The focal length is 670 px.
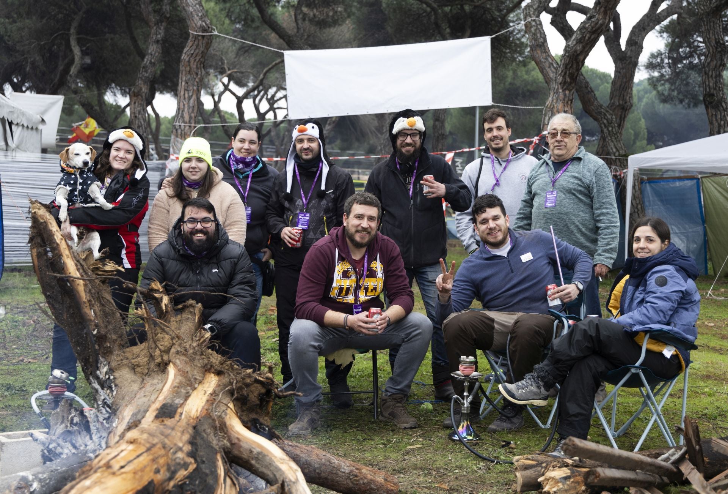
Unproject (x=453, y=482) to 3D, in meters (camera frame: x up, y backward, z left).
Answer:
(-1.13, -3.25, -0.43)

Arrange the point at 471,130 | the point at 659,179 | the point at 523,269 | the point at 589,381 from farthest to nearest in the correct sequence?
the point at 471,130 → the point at 659,179 → the point at 523,269 → the point at 589,381

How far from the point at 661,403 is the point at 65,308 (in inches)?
121

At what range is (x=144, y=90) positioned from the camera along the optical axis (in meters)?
12.7

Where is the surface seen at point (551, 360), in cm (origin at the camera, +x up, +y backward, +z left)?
(-59, -353, -98)

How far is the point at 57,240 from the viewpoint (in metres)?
3.39

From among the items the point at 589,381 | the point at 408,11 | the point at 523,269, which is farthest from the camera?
the point at 408,11

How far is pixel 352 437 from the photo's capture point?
396 centimetres

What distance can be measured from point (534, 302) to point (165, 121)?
47.7 meters

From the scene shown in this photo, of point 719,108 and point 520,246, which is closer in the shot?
point 520,246

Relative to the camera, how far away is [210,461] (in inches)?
93.0

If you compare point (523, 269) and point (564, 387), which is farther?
point (523, 269)

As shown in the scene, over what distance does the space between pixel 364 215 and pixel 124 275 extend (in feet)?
5.16

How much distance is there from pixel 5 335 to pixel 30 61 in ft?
46.5

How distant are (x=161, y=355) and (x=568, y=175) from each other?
2949 millimetres

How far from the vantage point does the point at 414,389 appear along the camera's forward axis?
16.5ft

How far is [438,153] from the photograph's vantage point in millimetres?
15141

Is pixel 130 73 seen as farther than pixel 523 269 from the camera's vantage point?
Yes

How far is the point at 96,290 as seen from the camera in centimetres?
335

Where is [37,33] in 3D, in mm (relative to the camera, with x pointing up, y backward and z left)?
(5577, -17688, 8564)

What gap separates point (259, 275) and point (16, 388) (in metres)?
1.95

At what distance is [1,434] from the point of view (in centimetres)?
358

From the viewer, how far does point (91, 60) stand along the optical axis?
1869 cm
